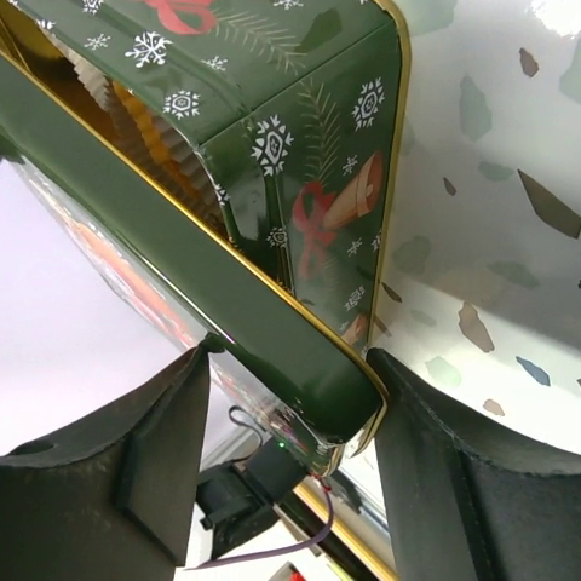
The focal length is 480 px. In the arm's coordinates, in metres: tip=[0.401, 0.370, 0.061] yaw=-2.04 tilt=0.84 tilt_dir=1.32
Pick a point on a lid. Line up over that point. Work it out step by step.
Lid: at (139, 230)
Going straight down, the gripper lands at: (359, 296)
Gap right in the image ~ -0.025 m
Gap up in the image ~ 0.054 m
Image right, in the arm's axes = (cos(yaw), sin(yaw)) = (cos(-2.04), sin(-2.04)) = (-0.452, -0.892)
Image up, in the arm's axes = (-sin(yaw), cos(yaw)) = (0.892, -0.452)
Move = gap right * image right + gap up * image up = -0.025 * (-0.452, -0.892) + 0.054 * (0.892, -0.452) = (0.059, -0.002) m
Target = tip + move = (0.401, 0.370) + (0.059, -0.002) = (0.460, 0.368) m
Length of the move = sqrt(0.059**2 + (-0.002)**2) = 0.059 m
Lined up already (within 0.02 m)? 0.059 >= 0.02, so no
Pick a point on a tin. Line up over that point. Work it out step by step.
Tin: at (300, 128)
Going straight down, the gripper lands at: (359, 296)
Gap right in the image ~ -0.013 m
Gap up in the image ~ 0.070 m
Image right, in the arm's axes = (cos(yaw), sin(yaw)) = (cos(-2.04), sin(-2.04)) = (-0.452, -0.892)
Image up, in the arm's axes = (-sin(yaw), cos(yaw)) = (0.892, -0.452)
Move = gap right * image right + gap up * image up = -0.013 * (-0.452, -0.892) + 0.070 * (0.892, -0.452) = (0.068, -0.020) m
Target = tip + move = (0.401, 0.370) + (0.068, -0.020) = (0.469, 0.350) m
Length of the move = sqrt(0.068**2 + (-0.020)**2) = 0.071 m
Lined up already (within 0.02 m)? 0.071 >= 0.02, so no
